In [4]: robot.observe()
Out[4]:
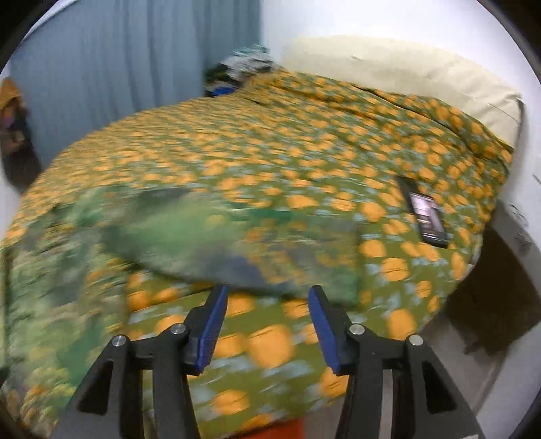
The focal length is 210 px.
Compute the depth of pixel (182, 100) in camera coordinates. I'd say 175.5 cm.
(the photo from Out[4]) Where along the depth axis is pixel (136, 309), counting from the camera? About 21.1 cm.
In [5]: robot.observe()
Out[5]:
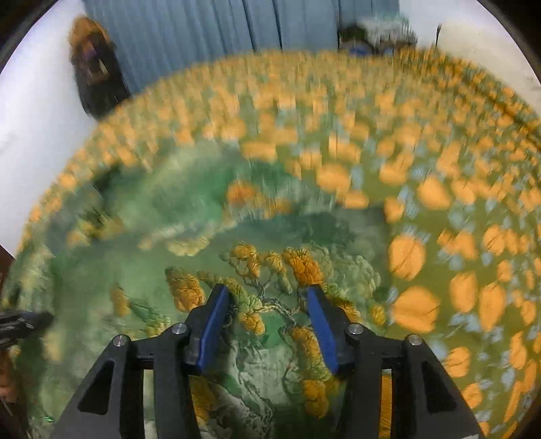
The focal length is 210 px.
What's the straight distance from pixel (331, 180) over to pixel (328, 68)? Best guess: 72.2 cm.
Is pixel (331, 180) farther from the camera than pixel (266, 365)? yes
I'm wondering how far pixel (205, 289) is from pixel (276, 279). About 3.9 cm apart.
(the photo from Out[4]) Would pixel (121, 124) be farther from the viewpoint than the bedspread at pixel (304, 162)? yes
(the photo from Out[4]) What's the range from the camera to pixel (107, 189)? The depth is 38.3 cm.
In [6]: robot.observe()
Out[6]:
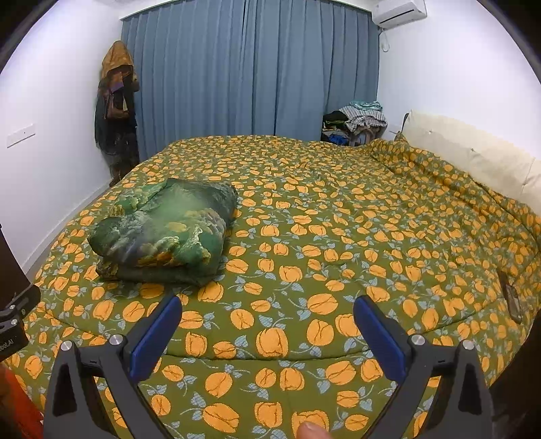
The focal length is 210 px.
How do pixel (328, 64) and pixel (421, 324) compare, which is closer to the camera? That's pixel (421, 324).
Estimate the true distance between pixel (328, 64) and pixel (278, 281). approx 249.0 cm
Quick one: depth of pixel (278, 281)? 37.1 cm or so.
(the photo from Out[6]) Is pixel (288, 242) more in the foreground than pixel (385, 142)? yes
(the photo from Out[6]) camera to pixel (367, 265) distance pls The depth is 41.5 cm.
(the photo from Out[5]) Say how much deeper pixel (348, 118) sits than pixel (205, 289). Close to 20.4 cm.
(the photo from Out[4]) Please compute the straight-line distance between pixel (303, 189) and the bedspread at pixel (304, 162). Roughly 13.2 cm.
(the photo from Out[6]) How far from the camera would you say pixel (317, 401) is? Approximately 18.8 cm.
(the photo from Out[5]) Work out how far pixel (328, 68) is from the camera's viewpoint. Maybe 59.8 cm.
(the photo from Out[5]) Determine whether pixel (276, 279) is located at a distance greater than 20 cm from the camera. no
